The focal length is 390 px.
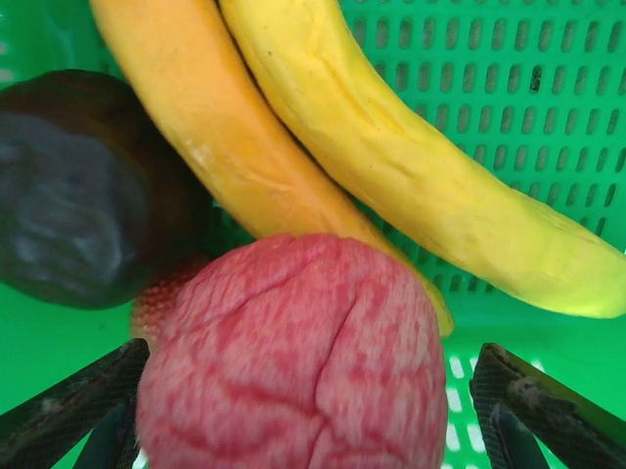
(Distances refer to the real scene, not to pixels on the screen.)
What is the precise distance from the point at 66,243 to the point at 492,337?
146 millimetres

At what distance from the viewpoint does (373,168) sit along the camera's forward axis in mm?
95

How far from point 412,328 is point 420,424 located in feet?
0.054

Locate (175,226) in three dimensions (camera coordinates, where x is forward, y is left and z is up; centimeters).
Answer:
(10.0, 3.5, 0.2)

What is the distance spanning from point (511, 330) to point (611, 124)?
78mm

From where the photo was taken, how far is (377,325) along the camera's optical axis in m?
0.070

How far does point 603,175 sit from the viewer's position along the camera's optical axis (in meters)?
0.122

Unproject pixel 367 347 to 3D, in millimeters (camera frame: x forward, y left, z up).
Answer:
(67, -10, -20)

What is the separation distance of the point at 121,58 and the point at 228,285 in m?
0.058

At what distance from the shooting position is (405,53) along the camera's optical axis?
111 millimetres

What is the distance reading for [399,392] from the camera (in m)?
0.065

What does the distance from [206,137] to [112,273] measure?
4.0 centimetres

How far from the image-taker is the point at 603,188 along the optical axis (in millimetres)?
124

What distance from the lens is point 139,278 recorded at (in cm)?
9.8

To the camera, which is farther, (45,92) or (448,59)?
(448,59)

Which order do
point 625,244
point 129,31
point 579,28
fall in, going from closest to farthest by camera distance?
point 129,31 < point 579,28 < point 625,244

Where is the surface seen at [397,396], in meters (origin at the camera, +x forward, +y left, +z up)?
(0.064, -0.015, -0.028)

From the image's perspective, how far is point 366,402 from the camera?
0.204ft

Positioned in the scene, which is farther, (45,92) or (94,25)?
(94,25)

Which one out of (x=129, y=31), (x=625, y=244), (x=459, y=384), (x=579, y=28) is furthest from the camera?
(x=459, y=384)

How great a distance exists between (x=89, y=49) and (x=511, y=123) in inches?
5.13

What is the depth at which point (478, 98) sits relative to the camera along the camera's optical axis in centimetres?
11.5

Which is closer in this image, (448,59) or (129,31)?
(129,31)
